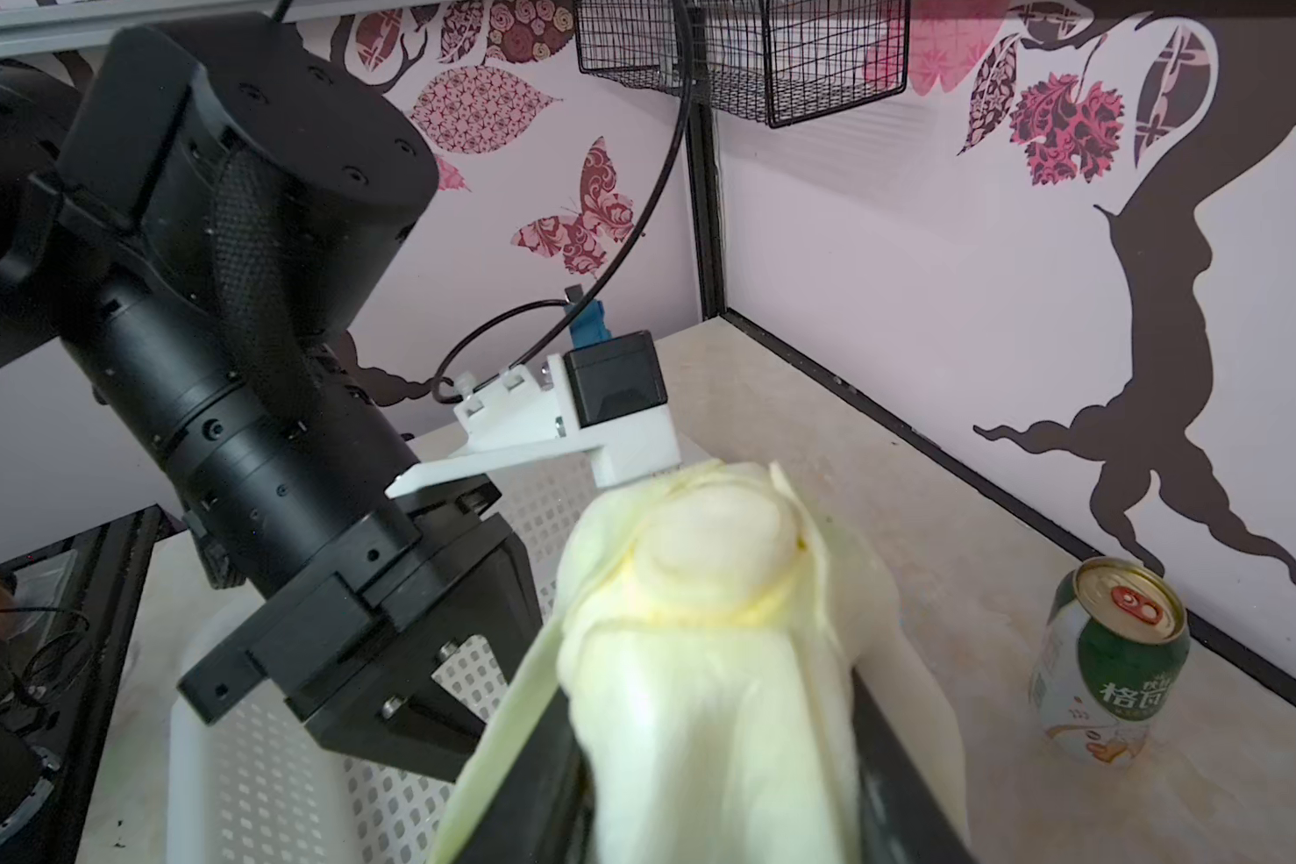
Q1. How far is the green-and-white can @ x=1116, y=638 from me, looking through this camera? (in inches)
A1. 12.6 in.

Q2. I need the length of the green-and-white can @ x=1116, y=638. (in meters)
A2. 0.116 m.

